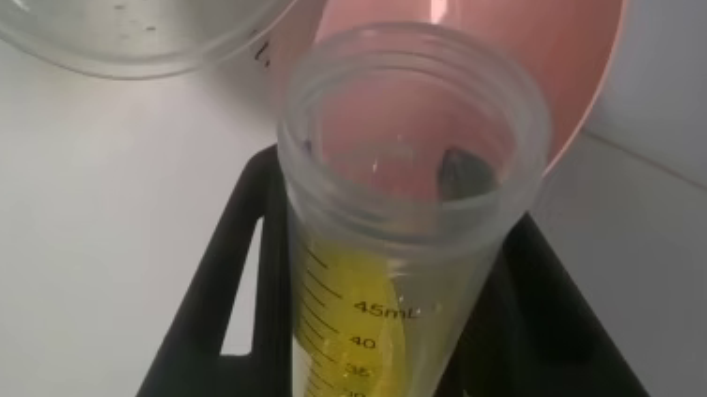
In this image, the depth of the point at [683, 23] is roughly 12.2 inches.
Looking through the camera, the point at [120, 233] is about 9.8 inches away.
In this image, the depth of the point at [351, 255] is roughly 3.5 inches.
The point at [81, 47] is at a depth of 8.1 inches.
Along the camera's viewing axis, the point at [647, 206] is 16.3 inches out.
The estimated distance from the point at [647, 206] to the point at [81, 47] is 14.2 inches.
